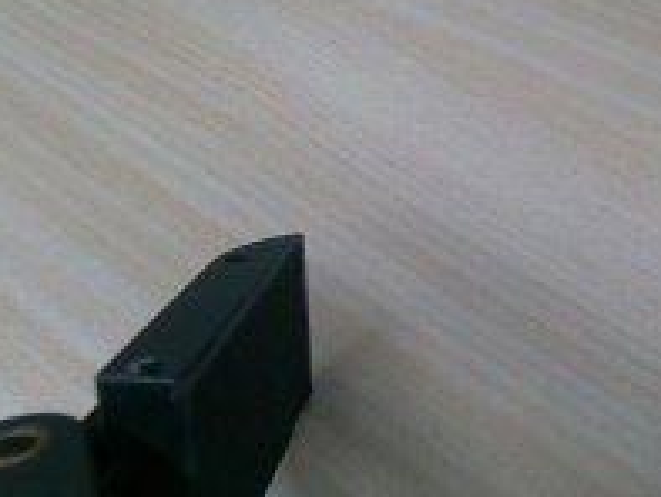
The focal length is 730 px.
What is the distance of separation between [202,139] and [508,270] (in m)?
0.058

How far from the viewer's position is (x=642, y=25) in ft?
0.432

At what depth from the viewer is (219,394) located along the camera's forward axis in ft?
0.226

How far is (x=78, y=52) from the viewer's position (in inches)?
5.86

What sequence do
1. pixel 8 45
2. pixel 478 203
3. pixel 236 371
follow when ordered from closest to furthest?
pixel 236 371
pixel 478 203
pixel 8 45

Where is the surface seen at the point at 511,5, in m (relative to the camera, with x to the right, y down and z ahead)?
(0.036, -0.048, 0.139)

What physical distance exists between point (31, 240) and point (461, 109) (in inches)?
2.92

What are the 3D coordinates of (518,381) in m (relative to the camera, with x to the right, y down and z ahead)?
(0.027, 0.019, 0.104)

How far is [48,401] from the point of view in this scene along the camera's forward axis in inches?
4.54

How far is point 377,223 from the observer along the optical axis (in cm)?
12.0

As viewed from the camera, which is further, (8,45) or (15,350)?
(8,45)

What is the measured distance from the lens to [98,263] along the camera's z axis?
0.125 m

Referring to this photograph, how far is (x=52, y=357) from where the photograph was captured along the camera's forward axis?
4.66 inches

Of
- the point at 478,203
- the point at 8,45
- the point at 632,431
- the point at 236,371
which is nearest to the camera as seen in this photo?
the point at 236,371

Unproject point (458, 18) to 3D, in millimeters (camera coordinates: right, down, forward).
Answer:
(25, -45, 139)

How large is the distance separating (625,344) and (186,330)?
0.066 m

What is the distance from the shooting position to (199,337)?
2.72 inches

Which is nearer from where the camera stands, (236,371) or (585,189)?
(236,371)

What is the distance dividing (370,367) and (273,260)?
3.1cm

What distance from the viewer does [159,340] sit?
69 mm

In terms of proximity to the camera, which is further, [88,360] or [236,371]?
[88,360]

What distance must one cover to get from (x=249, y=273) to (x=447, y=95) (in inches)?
2.56

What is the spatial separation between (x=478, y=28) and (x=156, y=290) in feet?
0.246
